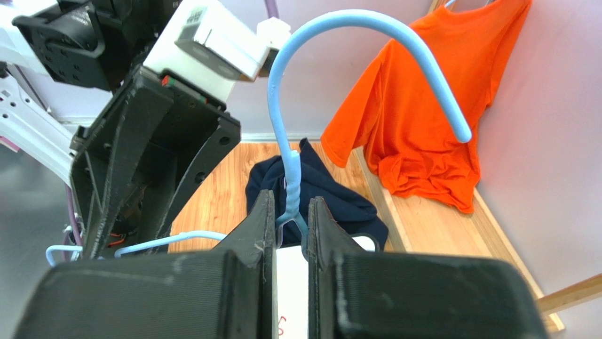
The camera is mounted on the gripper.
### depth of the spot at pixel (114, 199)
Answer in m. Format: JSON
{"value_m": 0.182}

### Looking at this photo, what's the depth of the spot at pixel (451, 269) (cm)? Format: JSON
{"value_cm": 3.3}

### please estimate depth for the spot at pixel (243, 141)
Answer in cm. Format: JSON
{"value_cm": 80.2}

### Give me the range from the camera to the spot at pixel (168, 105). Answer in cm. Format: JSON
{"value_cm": 18.1}

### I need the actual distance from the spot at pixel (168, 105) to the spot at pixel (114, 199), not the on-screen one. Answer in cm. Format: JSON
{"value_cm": 6.6}

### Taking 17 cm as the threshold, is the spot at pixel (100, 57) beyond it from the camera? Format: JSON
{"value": true}

